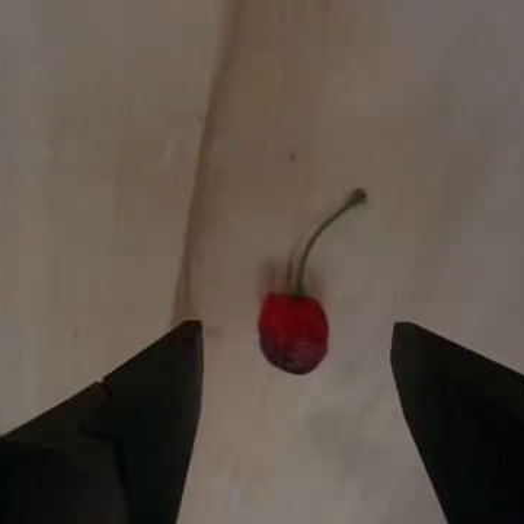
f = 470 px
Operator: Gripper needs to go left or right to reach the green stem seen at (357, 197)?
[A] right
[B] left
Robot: A
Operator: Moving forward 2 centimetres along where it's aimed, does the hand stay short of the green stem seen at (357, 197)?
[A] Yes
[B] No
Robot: A
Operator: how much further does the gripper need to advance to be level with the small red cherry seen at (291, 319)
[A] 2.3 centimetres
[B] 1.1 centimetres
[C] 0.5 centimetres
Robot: A
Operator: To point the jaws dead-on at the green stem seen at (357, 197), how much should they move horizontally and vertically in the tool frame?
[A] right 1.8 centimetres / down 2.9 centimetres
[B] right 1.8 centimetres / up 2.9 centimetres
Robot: B
